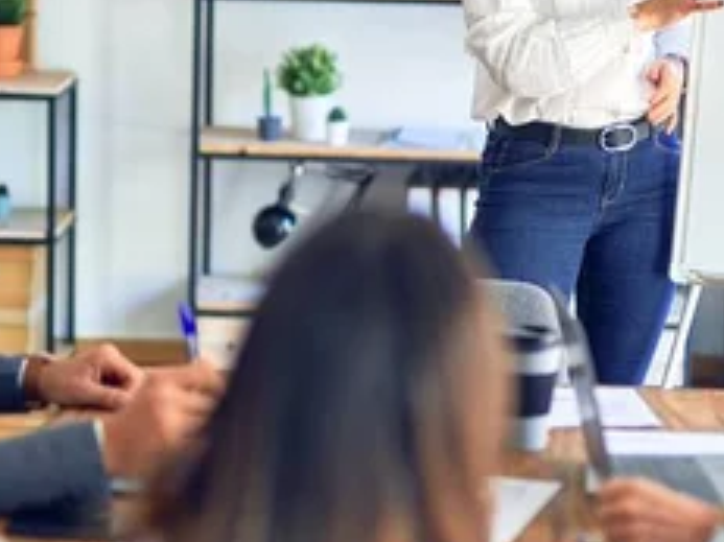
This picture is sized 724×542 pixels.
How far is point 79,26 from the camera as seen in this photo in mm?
6035

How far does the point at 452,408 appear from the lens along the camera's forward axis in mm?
1341

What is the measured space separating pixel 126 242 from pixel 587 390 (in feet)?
12.0

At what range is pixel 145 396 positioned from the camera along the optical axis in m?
2.33

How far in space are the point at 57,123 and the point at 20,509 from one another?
3.86 meters

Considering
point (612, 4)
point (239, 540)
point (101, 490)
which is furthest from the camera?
point (612, 4)

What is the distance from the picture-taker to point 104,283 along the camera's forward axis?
615 centimetres

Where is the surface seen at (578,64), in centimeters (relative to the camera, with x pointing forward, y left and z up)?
(371, -33, 31)

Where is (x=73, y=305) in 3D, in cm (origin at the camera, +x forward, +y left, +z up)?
(615, 71, -8)

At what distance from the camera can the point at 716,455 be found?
2.55 meters

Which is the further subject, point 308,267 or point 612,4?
point 612,4

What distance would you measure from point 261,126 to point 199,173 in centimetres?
22

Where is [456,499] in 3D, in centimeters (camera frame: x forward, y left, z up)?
(134, -5, -12)

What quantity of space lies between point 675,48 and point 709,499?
1.68m

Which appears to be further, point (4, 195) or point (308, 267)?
point (4, 195)

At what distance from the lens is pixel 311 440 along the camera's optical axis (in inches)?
51.9

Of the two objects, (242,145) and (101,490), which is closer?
(101,490)

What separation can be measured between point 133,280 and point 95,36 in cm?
61

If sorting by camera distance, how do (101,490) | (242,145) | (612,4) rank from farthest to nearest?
(242,145) > (612,4) > (101,490)

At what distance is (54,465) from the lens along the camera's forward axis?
2262 millimetres

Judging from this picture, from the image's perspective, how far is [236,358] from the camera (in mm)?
1369

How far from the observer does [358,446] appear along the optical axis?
1320mm
